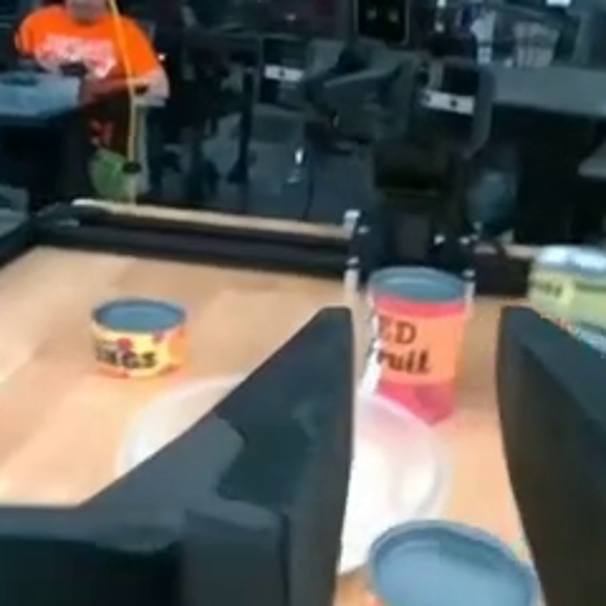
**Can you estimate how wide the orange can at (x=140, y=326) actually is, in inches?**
Roughly 2.4 inches.

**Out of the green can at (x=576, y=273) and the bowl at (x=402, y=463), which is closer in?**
It's the bowl.

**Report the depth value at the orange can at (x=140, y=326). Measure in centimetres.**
It's about 54.9 centimetres away.

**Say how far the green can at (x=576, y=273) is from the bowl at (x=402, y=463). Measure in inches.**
roughly 7.6 inches

